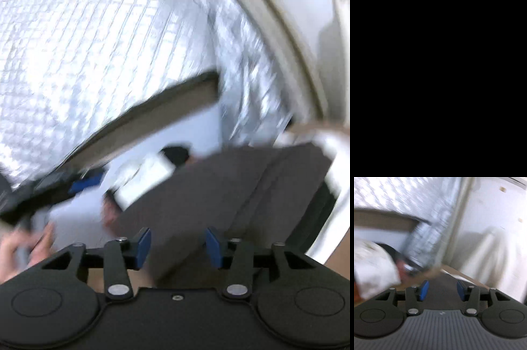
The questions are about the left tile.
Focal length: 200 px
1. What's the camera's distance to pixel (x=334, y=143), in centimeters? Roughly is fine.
38 cm.
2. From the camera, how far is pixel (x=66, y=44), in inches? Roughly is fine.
25 in.
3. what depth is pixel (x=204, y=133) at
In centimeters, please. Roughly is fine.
97 cm.
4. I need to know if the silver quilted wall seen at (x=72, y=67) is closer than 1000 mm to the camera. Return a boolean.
True
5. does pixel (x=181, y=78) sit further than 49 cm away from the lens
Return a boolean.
True
